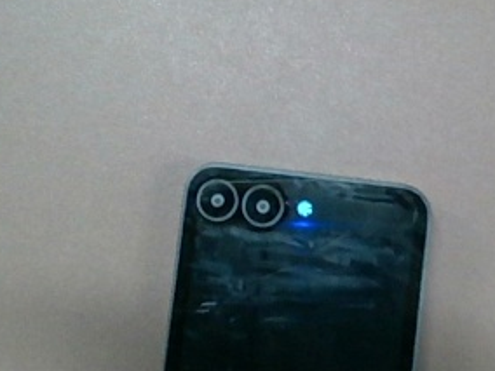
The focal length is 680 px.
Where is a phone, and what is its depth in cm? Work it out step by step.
Location: (291, 349)
Opposite edges: (173, 304), (416, 331)
Apparent size = √((416 - 173)² + (331 - 304)²) = 244 px
Physical size ≈ 6.9 cm
Distance = focal length × physical size / apparent size = 680 × 6.9 / 244 = 19.2 cm
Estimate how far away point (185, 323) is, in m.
0.192
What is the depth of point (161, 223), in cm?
20.7
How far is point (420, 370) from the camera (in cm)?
20.3
